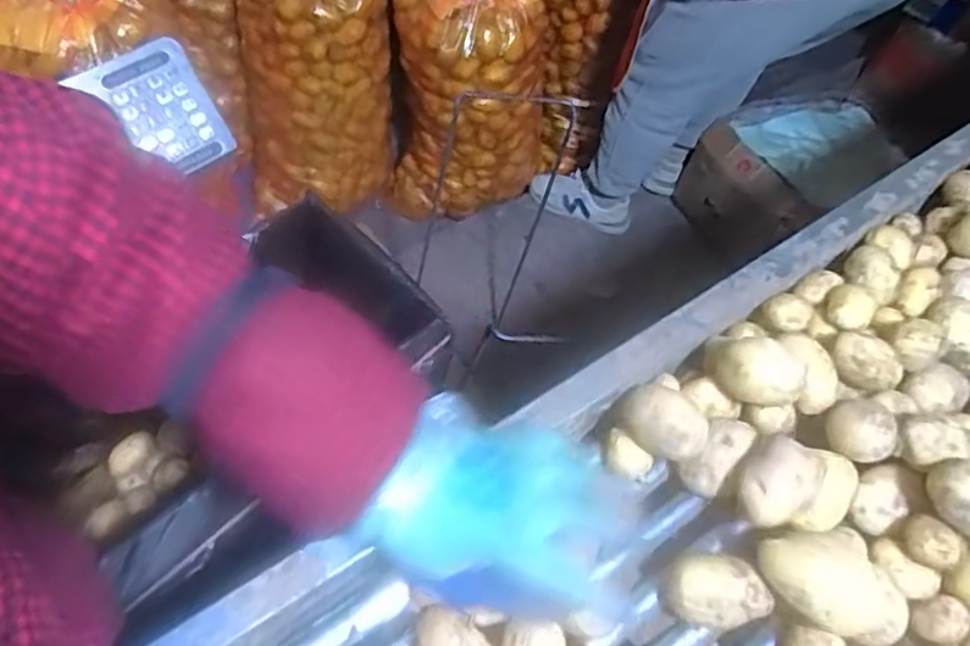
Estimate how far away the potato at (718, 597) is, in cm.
44.8
